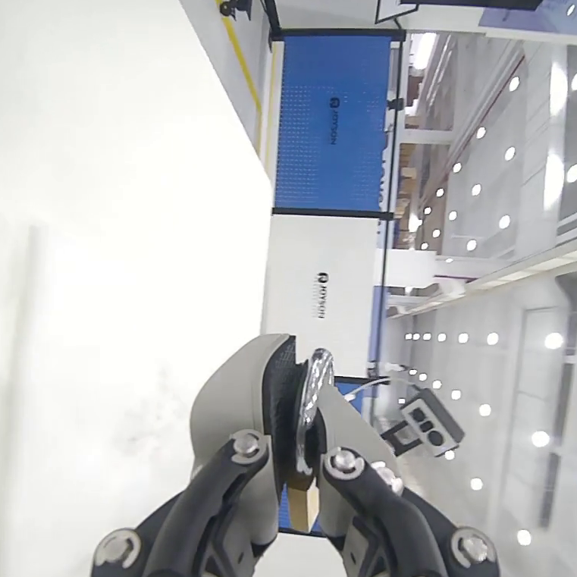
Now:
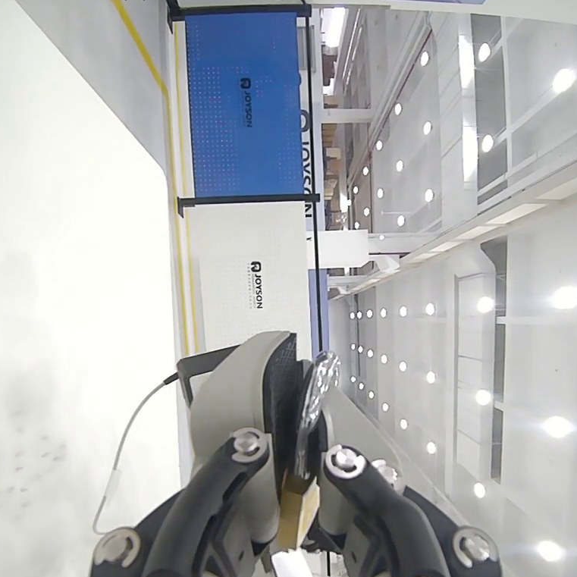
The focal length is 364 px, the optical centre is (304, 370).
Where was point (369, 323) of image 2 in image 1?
[425, 346]
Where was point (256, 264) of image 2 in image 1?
[323, 275]
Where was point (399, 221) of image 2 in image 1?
[470, 245]
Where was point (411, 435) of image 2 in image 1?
[455, 468]
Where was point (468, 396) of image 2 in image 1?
[523, 436]
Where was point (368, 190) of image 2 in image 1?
[440, 212]
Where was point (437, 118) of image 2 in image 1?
[522, 144]
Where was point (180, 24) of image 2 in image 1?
[280, 44]
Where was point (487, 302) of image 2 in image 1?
[556, 338]
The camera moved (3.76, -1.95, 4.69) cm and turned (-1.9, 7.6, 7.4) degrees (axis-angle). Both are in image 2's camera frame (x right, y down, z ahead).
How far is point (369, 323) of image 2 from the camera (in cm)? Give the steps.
In image 1: (425, 346)
Lens distortion: small
With the camera's turn undone = (425, 346) rotated by (1.9, -7.6, -7.4) degrees = (369, 323)
Disparity in x = 369 - 369 = 0 px, too small to triangulate
Depth ≈ 1073.0 cm
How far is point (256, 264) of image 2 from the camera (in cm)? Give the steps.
In image 1: (323, 275)
Lens distortion: small
With the camera's turn undone = (323, 275) rotated by (1.9, -7.6, -7.4) degrees = (261, 263)
Disparity in x = 261 - 256 = 5 px, too small to triangulate
Depth ≈ 302.1 cm
